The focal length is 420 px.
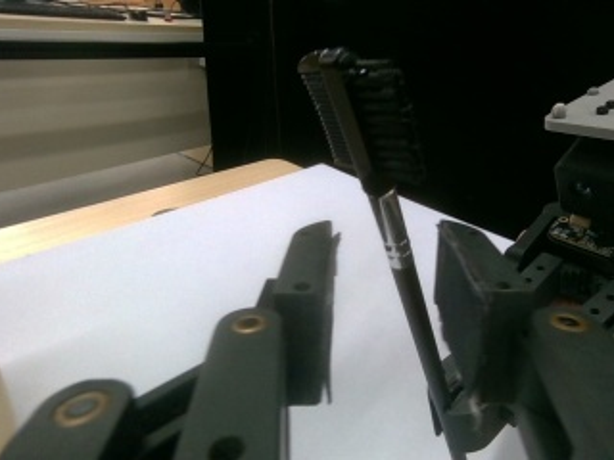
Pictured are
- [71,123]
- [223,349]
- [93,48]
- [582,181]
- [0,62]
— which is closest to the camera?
[223,349]

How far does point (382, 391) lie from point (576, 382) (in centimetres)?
25.4

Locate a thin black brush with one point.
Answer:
(405, 288)

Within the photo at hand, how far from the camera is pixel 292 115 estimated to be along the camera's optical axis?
1.443 metres

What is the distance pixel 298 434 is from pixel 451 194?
3.069 feet

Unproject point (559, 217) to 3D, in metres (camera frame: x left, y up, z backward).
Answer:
(-0.123, 0.006, -0.191)

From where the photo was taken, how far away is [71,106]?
140.2cm

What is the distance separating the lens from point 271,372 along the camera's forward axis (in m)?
0.061

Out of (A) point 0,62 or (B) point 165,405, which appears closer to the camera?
(B) point 165,405

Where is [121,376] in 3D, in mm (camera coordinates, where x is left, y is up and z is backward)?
(121, -97, -284)

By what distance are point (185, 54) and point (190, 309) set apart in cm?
105.4

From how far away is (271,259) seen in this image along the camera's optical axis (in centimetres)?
41.7

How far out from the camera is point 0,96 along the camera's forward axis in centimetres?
125.2

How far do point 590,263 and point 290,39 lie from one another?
4.292 ft

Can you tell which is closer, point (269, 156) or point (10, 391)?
point (10, 391)

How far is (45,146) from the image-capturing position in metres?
1.389

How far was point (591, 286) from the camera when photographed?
0.564 ft

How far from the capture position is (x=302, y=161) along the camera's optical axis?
149.2 centimetres
